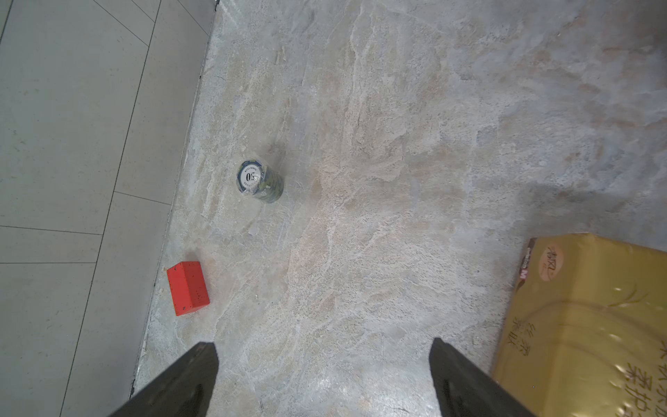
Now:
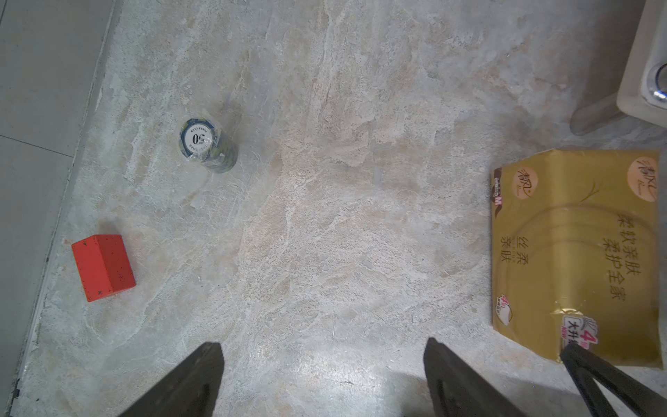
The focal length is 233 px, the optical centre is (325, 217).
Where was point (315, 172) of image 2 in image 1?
[352, 191]
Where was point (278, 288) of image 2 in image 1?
[324, 305]
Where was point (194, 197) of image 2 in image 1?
[251, 226]
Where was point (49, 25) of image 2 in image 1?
[158, 113]
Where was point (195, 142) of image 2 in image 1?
[248, 179]
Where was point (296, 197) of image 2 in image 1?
[335, 217]
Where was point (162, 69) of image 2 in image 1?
[227, 127]
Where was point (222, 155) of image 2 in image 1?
[268, 187]
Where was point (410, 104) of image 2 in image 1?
[444, 111]
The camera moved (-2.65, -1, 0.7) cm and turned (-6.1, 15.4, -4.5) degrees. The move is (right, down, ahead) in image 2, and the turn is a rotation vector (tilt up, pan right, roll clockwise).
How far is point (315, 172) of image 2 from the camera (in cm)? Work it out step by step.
Match in image 1: (352, 191)
Lens distortion: small
Corrected for the turn = (352, 191) rotated by (6.1, -15.4, 4.5) degrees = (292, 165)
Shift in x = 292 - 315 = -23 px
Pixels from centre = 292 - 325 = -33 px
Depth = (focal length * move right - pixels from centre * move ahead) / shift = (233 * (-2.65) - (-33) * 0.7) / (-23) = (-617.45 - (-23.1)) / (-23) = -594.35 / (-23) = 25.8 cm
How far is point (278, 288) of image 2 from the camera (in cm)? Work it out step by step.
Match in image 1: (324, 305)
Lens distortion: small
Corrected for the turn = (324, 305) rotated by (6.1, -15.4, 4.5) degrees = (255, 278)
Shift in x = 255 - 278 = -23 px
Pixels from centre = 255 - 325 = -70 px
Depth = (focal length * move right - pixels from centre * move ahead) / shift = (233 * (-2.65) - (-70) * 0.7) / (-23) = (-617.45 - (-49)) / (-23) = -568.45 / (-23) = 24.7 cm
